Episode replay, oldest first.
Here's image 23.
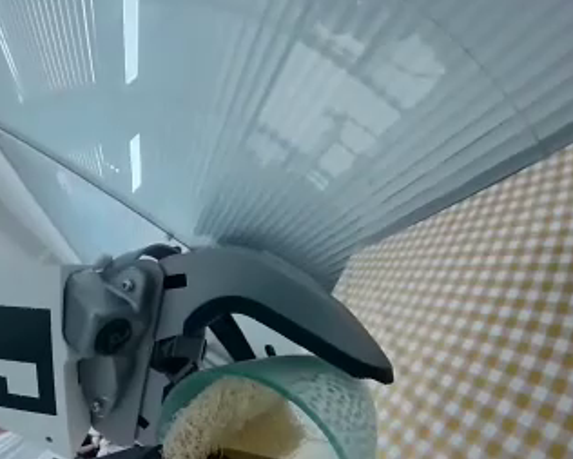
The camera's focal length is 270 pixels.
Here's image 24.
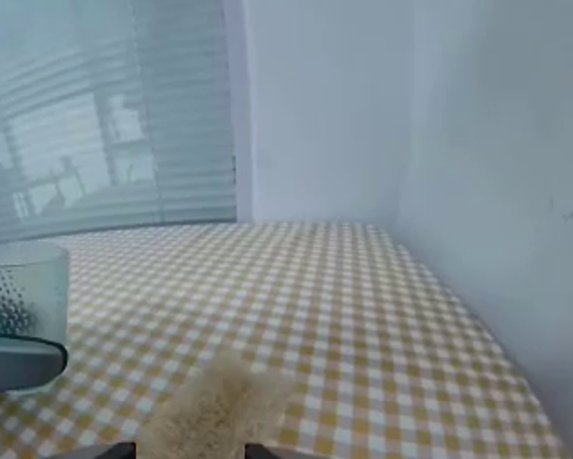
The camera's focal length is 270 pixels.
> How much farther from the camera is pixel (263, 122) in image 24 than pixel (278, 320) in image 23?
35.5 centimeters.
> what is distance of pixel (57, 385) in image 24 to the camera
Around 13.0 centimeters.
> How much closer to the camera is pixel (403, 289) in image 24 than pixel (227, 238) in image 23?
55.7 centimeters.
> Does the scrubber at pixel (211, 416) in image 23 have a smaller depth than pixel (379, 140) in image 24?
Yes.
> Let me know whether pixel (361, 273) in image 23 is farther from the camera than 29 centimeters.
Yes.
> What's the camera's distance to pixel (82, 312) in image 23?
Around 7.9 centimeters.
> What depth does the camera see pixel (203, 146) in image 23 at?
Around 60.9 centimeters.
